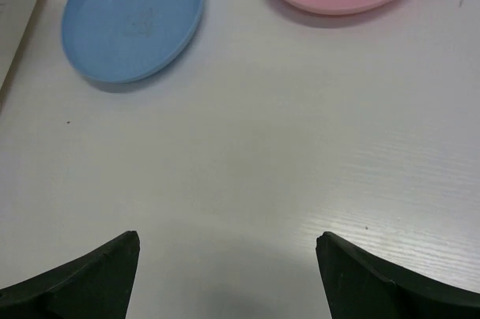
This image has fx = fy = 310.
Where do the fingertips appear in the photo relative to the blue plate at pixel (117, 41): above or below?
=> The fingertips appear below the blue plate at pixel (117, 41) in the photo.
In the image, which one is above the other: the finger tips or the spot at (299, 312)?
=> The finger tips appear above the spot at (299, 312) in the image.
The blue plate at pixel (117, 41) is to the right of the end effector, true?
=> no
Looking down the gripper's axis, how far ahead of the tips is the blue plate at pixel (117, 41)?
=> Close to 33.7 cm.
